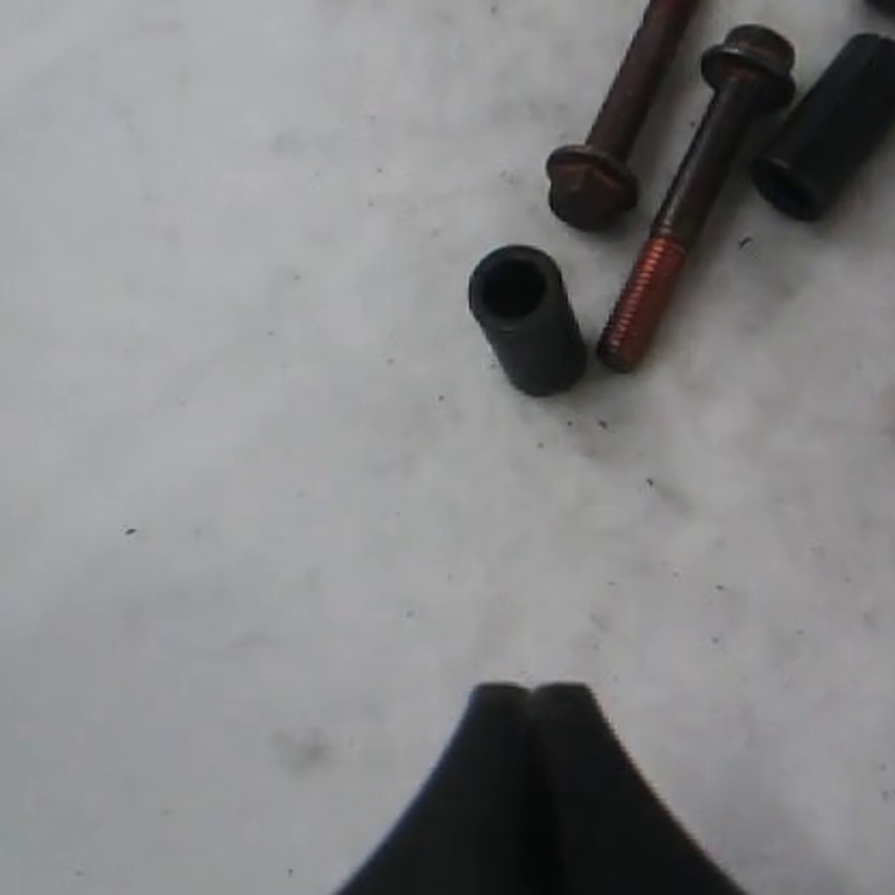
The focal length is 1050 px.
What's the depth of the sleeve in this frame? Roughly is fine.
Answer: Its depth is about 19 centimeters.
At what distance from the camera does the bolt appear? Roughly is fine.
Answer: I'd say 22 centimeters.
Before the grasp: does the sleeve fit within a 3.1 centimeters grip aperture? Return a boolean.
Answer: true
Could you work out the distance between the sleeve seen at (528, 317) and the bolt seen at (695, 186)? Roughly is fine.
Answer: My estimate is 5 centimeters.
